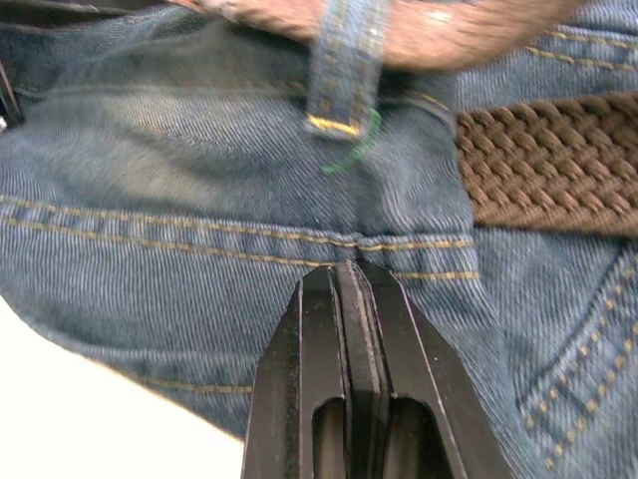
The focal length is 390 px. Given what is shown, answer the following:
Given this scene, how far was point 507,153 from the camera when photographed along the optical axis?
0.102 m

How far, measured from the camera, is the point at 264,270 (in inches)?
4.03

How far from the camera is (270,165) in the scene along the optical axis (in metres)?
0.104

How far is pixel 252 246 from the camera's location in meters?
0.103

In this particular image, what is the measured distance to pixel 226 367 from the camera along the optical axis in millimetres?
102

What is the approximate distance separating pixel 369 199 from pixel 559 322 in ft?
0.175

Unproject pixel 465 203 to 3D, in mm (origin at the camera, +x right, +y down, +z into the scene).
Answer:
(37, -8, 99)

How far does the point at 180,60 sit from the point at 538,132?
104mm

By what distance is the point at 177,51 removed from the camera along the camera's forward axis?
116 mm

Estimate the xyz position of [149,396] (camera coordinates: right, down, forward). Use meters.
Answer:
(-0.046, 0.044, 0.104)

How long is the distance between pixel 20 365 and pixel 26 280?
26mm

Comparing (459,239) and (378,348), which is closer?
(378,348)

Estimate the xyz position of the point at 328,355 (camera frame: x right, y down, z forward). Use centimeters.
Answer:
(0.2, 1.9, 6.2)

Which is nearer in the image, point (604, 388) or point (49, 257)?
point (604, 388)

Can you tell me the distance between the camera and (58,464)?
0.105 meters

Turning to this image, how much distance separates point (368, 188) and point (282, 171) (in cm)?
2.3

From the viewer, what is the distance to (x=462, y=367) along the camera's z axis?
62 mm

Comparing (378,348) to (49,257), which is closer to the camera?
(378,348)

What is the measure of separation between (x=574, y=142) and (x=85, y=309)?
5.57 inches

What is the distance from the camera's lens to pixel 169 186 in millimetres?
112

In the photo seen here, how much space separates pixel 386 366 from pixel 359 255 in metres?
0.040
